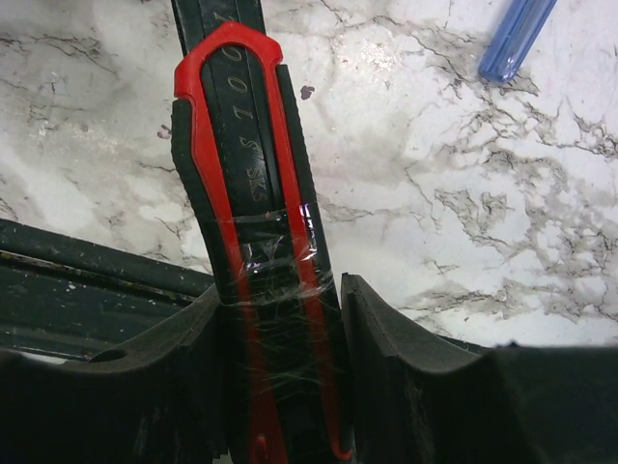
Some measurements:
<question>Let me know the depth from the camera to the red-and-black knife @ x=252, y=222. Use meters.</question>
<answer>~0.10 meters</answer>
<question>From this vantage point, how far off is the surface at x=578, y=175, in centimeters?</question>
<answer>~31 centimeters</answer>
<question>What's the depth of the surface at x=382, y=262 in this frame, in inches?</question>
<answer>~12 inches</answer>
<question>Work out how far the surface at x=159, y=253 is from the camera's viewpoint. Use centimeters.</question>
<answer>~26 centimeters</answer>
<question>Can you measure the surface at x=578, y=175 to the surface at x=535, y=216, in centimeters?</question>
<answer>~5 centimeters</answer>
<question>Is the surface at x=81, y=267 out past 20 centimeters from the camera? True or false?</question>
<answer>True</answer>
